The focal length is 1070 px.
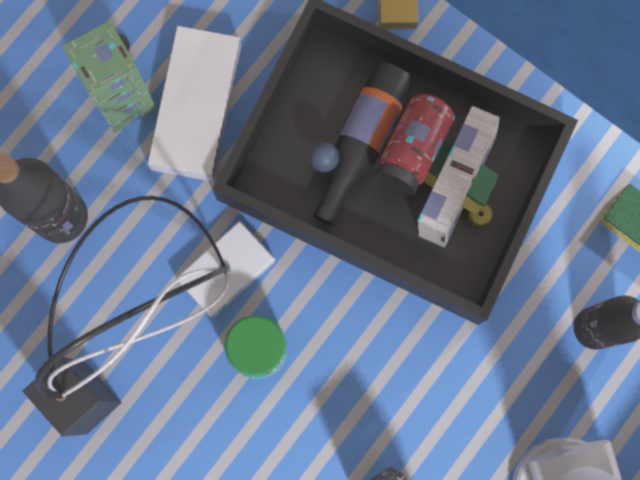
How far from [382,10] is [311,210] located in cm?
30.1

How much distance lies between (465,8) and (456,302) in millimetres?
1140

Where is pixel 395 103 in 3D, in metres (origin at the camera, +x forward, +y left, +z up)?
(1.462, -0.103, 0.186)

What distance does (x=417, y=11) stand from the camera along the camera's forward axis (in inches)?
59.63

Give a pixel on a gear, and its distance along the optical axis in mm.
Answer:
(483,218), 1474 mm

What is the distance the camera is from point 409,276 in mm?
1404

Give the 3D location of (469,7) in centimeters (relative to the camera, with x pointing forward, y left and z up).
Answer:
(236.5, -33.0, 51.3)

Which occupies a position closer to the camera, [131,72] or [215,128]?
[131,72]

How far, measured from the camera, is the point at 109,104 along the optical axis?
4.564 ft

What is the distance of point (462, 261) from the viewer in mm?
1482

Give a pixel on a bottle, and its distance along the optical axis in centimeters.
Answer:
(364,135), 144.6 centimeters

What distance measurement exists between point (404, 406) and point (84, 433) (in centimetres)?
42.6

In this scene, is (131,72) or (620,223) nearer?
(131,72)

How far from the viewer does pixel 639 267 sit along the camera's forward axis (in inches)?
58.61

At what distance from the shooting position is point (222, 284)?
1.44m

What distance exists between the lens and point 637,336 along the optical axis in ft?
4.33

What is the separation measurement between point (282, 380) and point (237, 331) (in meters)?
0.13

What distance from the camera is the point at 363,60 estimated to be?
5.005ft

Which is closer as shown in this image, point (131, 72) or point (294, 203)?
point (131, 72)
